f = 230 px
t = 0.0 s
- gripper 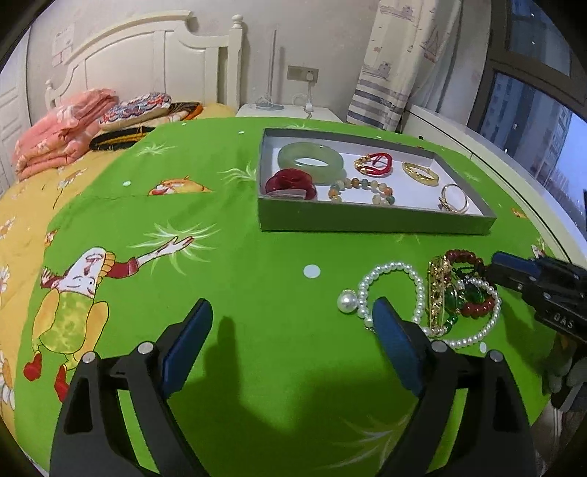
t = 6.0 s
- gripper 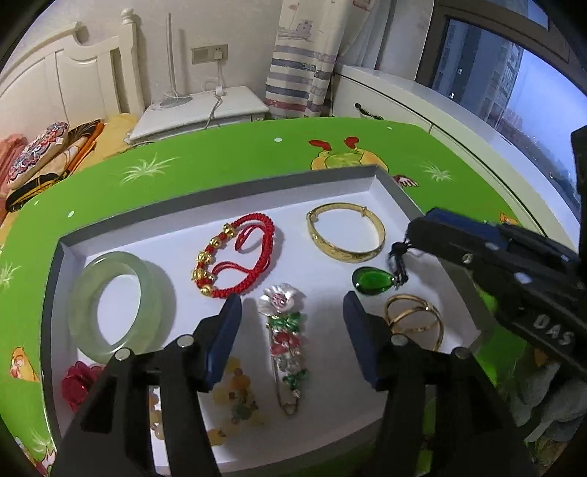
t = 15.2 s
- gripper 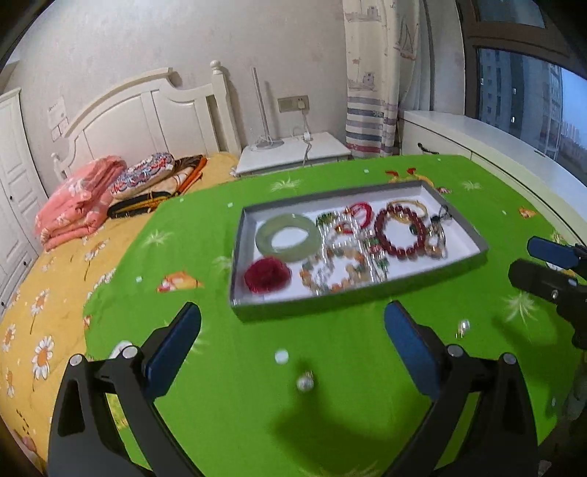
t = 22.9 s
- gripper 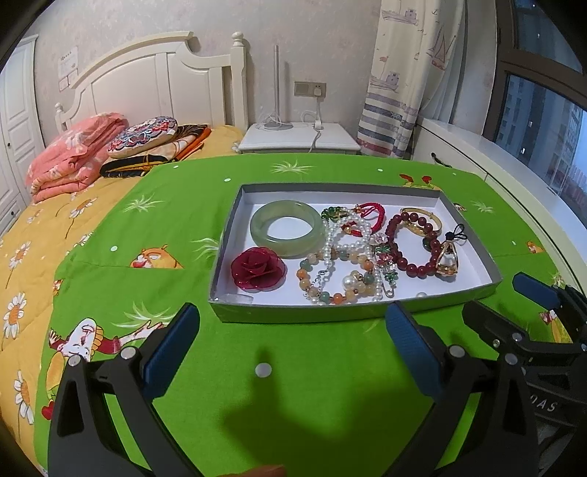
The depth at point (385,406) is 12 cm.
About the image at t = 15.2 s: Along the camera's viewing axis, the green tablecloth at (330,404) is 14 cm out.
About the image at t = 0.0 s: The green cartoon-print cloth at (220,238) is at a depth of 17 cm.
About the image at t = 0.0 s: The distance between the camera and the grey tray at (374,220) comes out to 19 cm.
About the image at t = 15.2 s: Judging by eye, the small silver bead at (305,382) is 15 cm from the camera.
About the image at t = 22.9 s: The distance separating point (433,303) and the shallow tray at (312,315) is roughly 11 cm.
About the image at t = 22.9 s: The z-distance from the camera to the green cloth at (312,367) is 15 cm.
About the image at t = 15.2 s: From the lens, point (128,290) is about 26 cm away.
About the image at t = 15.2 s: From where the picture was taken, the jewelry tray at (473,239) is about 22 cm away.
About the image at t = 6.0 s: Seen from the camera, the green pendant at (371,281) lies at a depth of 14 cm.
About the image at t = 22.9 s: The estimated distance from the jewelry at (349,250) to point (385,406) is 15 cm.
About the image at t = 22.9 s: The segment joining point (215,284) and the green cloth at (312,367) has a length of 10 cm.
